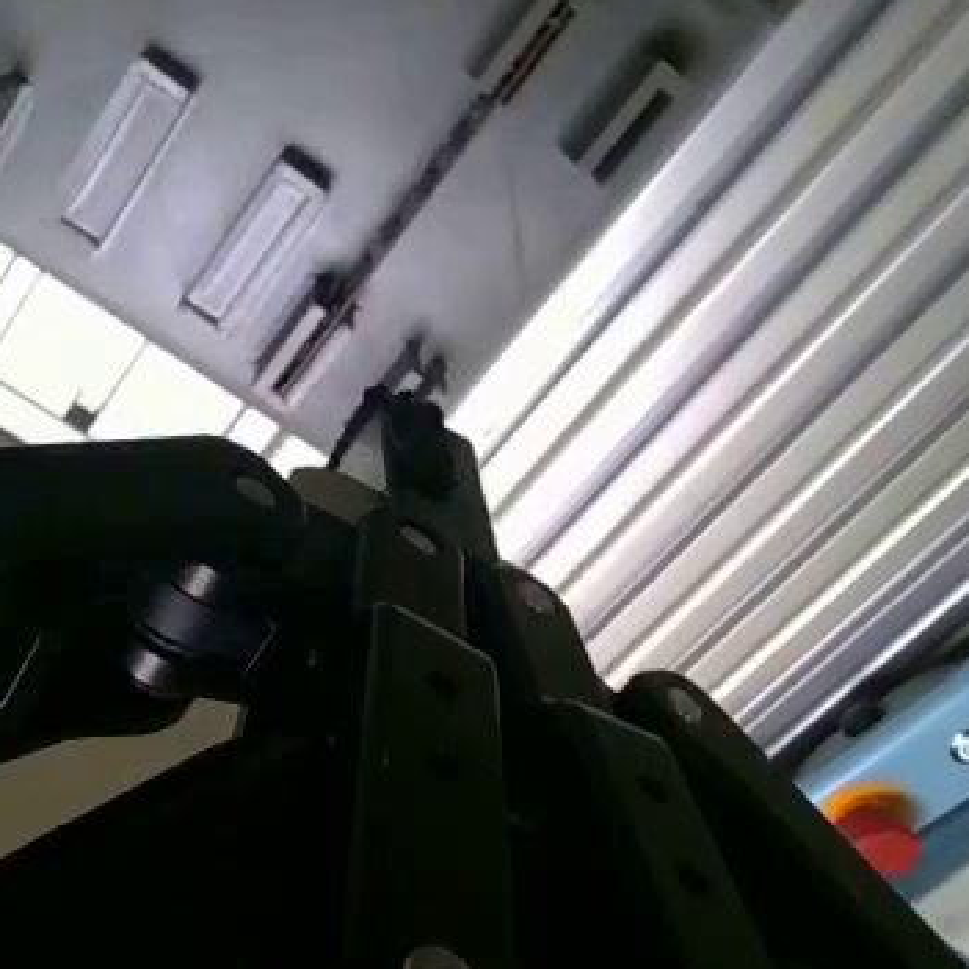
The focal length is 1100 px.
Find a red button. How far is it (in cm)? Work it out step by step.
Position in the image: (876, 826)
Edge pixels: (856, 807), (914, 866)
Size in pixels = √((914 - 856)² + (866 - 807)²) = 83 px
True size ≈ 2.8 cm
Depth = focal length · true size / size in pixels = 1100 · 2.8 / 83 = 37.1 cm
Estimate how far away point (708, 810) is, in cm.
10.5
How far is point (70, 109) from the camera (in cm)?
31.3
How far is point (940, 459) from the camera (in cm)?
37.8
